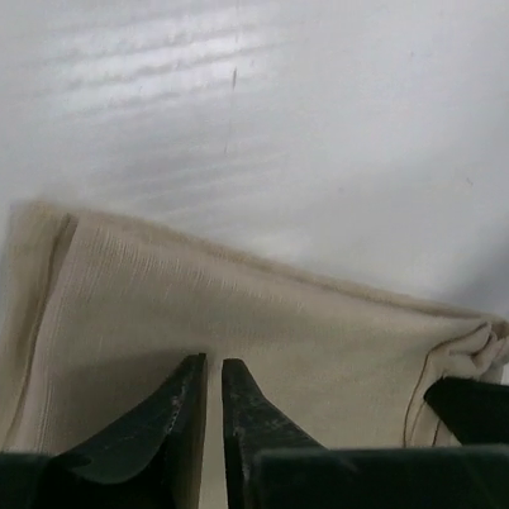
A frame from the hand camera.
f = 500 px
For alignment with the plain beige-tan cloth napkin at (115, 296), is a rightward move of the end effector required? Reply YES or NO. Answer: NO
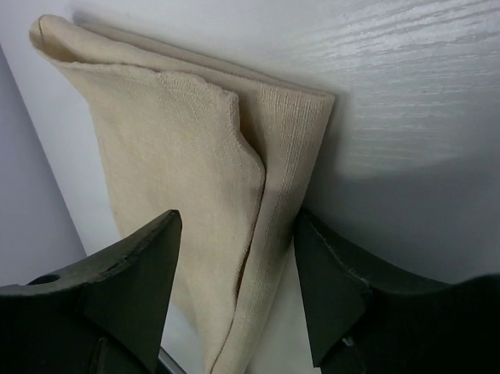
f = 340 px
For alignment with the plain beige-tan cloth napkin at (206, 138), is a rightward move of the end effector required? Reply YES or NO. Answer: NO
